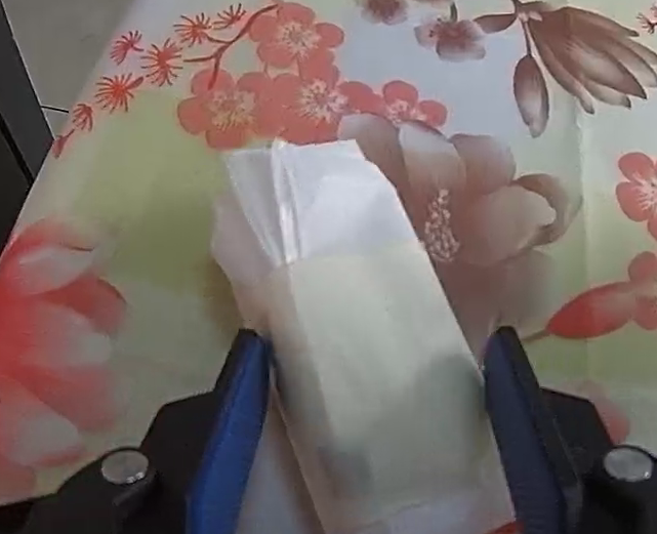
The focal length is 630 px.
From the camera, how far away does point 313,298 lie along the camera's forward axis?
0.413 ft

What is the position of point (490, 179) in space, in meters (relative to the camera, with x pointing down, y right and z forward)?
(-0.024, 0.045, 0.170)

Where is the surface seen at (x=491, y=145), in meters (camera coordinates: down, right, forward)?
(-0.035, 0.047, 0.175)

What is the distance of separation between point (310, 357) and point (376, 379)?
1.3 cm

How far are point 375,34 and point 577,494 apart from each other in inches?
6.17

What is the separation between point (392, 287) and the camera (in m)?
0.129

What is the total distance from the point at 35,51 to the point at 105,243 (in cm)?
99.5

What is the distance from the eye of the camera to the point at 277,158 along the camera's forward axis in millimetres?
133

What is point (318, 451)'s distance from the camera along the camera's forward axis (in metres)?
0.118

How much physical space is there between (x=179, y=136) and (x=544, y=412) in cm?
12.1

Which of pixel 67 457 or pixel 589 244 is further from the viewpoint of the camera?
pixel 589 244

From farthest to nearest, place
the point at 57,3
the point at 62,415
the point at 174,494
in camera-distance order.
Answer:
the point at 57,3 → the point at 62,415 → the point at 174,494

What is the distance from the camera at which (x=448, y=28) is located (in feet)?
0.638

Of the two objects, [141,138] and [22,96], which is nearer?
[141,138]

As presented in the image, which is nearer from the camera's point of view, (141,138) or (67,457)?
(67,457)

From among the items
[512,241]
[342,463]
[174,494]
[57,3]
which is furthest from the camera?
[57,3]

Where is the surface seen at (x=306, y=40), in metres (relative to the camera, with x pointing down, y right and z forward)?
(-0.070, -0.007, 0.187)

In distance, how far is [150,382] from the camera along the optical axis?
0.458 feet

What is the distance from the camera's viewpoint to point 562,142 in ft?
0.584

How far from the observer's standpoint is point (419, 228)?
0.162m

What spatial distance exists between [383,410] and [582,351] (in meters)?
0.062

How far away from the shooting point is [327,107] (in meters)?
0.177

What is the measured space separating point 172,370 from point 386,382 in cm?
5.1
